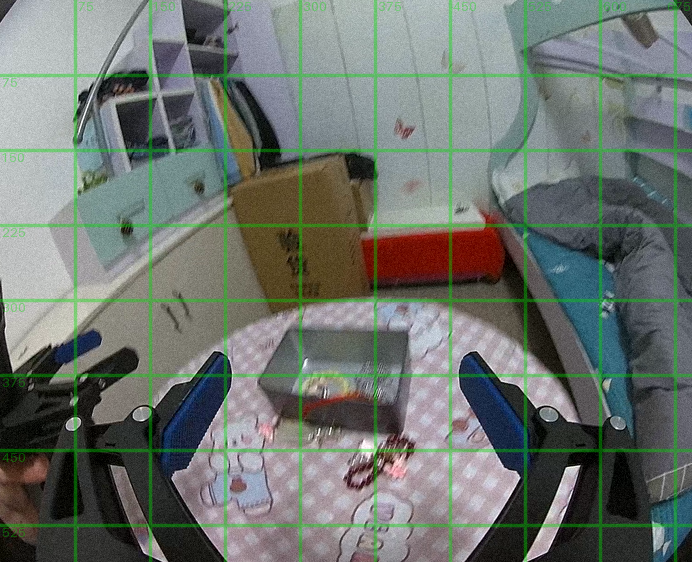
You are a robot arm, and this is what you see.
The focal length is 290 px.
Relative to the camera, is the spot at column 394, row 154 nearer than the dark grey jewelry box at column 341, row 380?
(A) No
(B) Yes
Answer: A
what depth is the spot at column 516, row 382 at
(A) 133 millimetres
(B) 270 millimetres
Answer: B
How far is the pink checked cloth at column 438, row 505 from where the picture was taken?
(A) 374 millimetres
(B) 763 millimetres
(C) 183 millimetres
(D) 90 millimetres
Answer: C
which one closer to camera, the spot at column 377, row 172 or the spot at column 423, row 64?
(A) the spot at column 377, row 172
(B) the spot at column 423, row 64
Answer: B
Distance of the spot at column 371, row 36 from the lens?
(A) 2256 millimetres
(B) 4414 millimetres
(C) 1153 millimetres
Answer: C
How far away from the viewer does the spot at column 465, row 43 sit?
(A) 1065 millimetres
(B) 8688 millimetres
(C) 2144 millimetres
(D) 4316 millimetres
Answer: A
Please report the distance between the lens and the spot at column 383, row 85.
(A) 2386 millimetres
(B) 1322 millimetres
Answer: B
